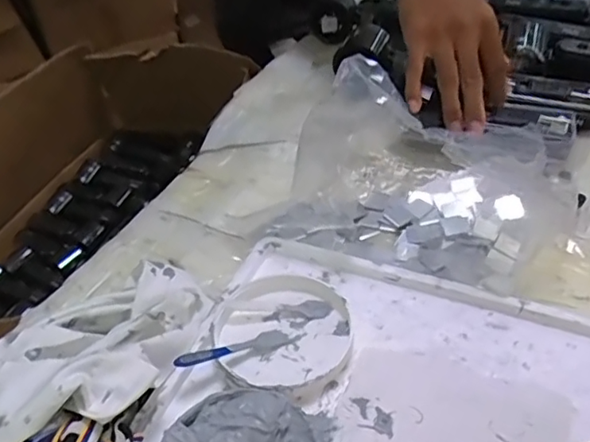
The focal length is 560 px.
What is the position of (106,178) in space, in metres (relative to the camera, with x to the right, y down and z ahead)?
(-0.361, -0.082, 1.076)

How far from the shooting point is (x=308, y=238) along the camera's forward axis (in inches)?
19.37

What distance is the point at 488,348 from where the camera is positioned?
1.268ft

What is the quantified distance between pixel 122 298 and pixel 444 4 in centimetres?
37.7

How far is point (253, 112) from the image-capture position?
0.639 metres

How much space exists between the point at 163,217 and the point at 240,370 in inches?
8.25

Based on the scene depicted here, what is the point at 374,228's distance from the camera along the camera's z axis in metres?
0.503

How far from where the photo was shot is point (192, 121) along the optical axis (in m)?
1.122

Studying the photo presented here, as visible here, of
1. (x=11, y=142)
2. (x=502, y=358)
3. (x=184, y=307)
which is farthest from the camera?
(x=11, y=142)

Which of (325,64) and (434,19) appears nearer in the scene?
(434,19)

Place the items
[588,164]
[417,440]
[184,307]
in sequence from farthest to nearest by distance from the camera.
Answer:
[588,164]
[184,307]
[417,440]

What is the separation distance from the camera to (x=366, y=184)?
0.537m

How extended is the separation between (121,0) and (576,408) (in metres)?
1.535

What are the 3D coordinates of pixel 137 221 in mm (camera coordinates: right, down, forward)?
(-153, 0, 542)

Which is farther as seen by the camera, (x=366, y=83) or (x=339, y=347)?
(x=366, y=83)

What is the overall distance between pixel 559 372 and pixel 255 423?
7.92 inches

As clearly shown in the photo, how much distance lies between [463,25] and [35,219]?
83.2 centimetres

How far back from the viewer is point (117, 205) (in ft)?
3.393

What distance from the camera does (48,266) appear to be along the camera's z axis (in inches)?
37.00

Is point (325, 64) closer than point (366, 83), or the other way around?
point (366, 83)

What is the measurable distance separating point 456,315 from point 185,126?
2.798ft

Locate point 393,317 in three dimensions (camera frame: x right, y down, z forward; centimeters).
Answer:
(7.2, 7.1, 41.1)

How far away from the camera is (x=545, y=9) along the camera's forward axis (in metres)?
0.620
